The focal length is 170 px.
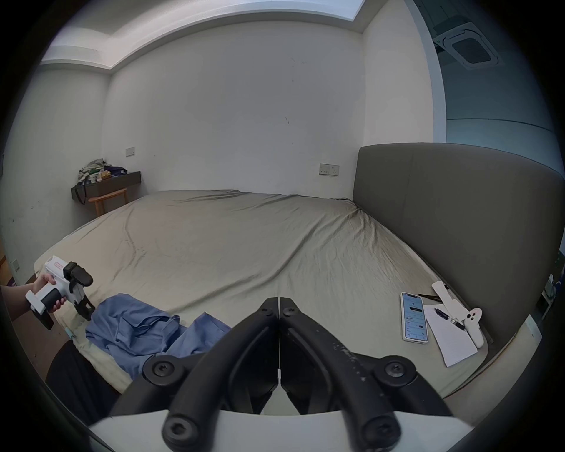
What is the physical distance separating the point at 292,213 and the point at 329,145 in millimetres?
766

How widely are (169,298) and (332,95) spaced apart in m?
1.68

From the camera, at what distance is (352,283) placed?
0.45 meters

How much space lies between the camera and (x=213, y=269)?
466mm

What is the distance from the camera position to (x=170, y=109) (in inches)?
44.82

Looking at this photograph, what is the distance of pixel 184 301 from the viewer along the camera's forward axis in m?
0.34

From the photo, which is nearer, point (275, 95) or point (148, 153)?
point (275, 95)

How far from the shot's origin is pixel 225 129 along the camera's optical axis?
125.5 centimetres

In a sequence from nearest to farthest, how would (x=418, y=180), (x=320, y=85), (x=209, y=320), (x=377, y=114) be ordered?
(x=209, y=320), (x=418, y=180), (x=377, y=114), (x=320, y=85)

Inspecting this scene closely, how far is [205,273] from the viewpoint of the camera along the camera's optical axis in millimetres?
446

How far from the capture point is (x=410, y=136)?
26.04 inches

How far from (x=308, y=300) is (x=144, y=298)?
434mm

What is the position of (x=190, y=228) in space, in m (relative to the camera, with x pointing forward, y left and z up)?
(0.707, 0.429, -0.010)

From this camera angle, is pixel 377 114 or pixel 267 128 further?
pixel 267 128

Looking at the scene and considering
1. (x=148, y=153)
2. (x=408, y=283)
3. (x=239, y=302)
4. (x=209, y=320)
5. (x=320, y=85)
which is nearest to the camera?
(x=209, y=320)

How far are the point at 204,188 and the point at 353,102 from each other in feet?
5.22

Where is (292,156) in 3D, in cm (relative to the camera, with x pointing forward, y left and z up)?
(134.3, -8.7, 59.5)

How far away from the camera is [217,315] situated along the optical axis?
320 millimetres

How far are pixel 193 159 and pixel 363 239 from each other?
154.3 centimetres

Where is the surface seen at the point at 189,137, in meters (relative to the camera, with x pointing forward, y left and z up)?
(1.271, 0.879, 0.838)

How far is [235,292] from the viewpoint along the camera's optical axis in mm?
393

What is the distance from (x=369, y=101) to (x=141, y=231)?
6.110 feet

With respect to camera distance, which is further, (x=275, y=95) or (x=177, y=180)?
(x=177, y=180)
